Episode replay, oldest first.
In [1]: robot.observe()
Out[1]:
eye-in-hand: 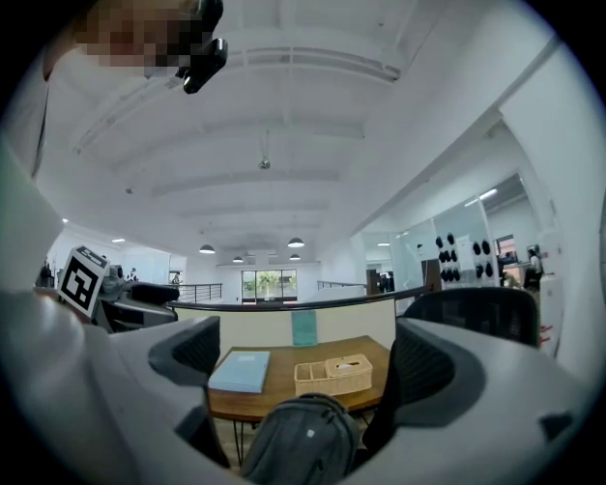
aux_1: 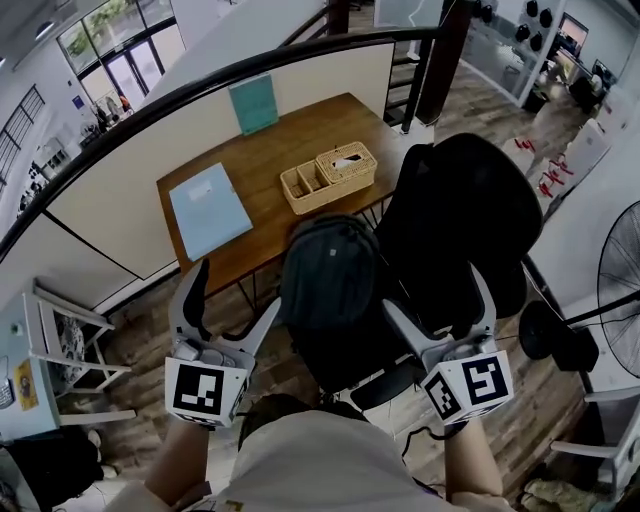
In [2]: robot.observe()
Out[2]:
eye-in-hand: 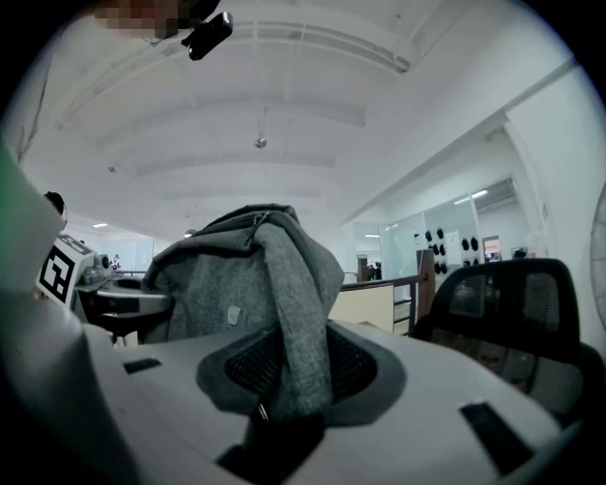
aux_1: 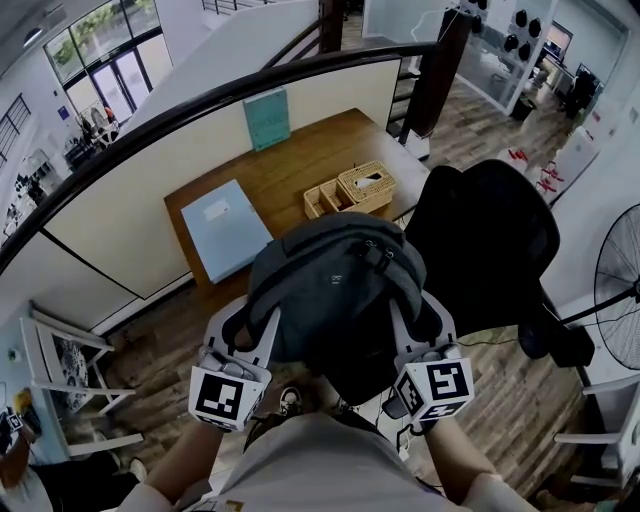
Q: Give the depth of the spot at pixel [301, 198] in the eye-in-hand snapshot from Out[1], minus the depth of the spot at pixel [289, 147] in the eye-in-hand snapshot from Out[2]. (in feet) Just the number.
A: 5.2
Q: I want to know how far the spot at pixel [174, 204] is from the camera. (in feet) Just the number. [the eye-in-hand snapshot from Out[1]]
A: 12.9
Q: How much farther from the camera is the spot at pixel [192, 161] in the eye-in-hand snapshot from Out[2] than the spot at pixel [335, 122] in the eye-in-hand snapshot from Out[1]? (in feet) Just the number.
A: 2.4
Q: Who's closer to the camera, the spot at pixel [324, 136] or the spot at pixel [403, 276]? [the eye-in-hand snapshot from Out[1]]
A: spot at pixel [324, 136]
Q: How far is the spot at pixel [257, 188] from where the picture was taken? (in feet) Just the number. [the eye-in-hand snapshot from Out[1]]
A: 12.6
